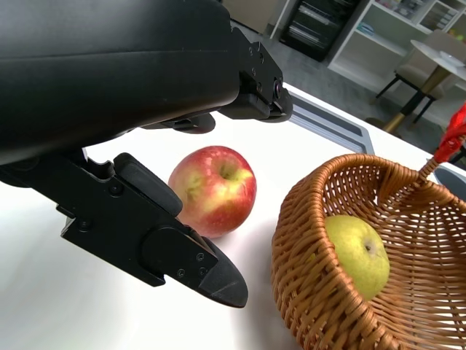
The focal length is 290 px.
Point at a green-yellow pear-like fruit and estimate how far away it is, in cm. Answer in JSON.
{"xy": [360, 249], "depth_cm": 18.9}
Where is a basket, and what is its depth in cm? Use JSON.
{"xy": [418, 313], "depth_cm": 23.8}
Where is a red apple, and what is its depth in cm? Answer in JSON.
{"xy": [223, 202], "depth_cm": 17.7}
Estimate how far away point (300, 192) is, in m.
0.190
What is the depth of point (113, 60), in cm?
6.0
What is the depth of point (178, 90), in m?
0.074
